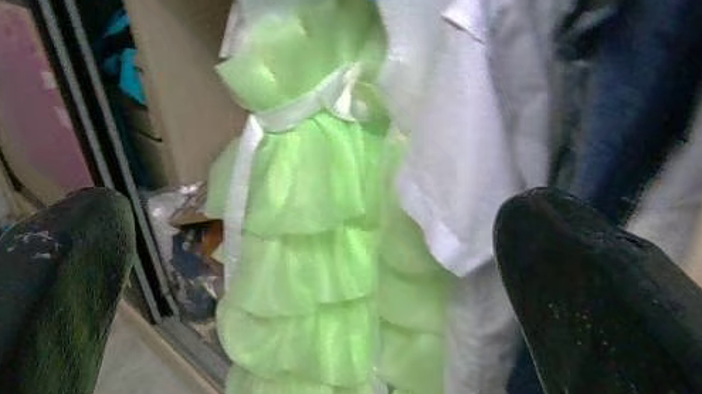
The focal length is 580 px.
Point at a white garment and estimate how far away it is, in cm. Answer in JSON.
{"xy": [481, 135], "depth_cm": 42.3}
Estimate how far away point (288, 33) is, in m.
0.61
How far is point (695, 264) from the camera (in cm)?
23.4
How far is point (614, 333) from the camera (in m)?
0.07
